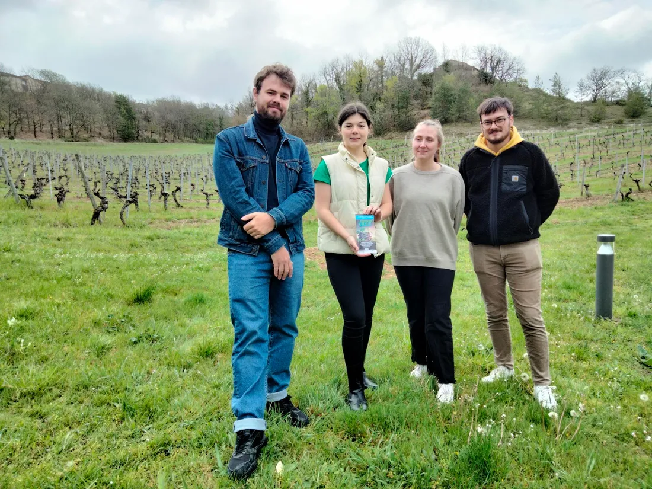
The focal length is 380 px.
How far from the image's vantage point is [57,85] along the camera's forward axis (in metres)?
67.1

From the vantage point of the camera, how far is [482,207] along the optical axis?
2.97 meters

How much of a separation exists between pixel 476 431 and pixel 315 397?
1.11 meters

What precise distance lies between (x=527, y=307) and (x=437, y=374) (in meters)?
0.85

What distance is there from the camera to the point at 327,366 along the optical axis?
3.36m

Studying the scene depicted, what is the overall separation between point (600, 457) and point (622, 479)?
0.16m

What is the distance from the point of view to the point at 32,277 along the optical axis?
17.8 ft

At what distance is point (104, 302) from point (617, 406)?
526cm

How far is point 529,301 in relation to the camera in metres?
2.84

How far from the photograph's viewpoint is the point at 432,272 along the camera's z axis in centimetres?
283

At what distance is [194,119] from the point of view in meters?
75.2

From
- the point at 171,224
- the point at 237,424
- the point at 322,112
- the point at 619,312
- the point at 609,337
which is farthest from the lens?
the point at 322,112

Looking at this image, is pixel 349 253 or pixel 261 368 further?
pixel 349 253

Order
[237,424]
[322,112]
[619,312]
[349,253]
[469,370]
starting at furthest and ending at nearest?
[322,112], [619,312], [469,370], [349,253], [237,424]

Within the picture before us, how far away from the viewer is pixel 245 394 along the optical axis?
85.4 inches

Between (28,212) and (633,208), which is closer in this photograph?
(28,212)

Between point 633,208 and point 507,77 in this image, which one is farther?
point 507,77

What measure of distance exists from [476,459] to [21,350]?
12.0 feet

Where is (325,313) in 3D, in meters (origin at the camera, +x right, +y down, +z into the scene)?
(-0.01, 1.00, 5.38)

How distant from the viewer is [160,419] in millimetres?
2473

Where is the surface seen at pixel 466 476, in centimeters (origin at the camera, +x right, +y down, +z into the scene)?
(73, 120, 194)

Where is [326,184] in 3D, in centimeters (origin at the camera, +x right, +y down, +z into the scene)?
(1, -44, 275)

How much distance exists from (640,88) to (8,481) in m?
73.9
